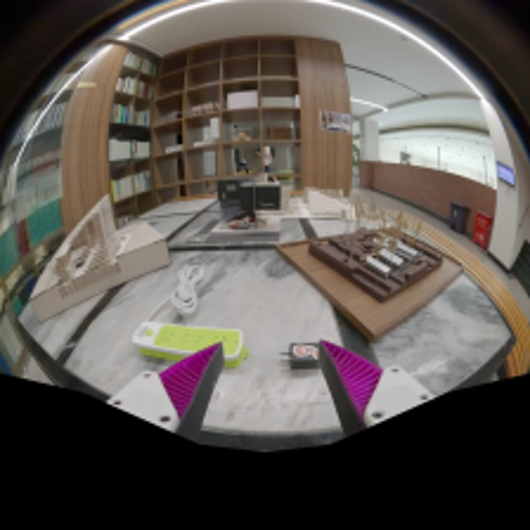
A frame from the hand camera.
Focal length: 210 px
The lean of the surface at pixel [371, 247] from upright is 89 degrees.
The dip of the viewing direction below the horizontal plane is 28 degrees.
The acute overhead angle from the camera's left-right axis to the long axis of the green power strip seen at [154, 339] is 1 degree.
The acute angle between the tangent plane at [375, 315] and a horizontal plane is 0 degrees.
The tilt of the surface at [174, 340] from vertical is 89 degrees.
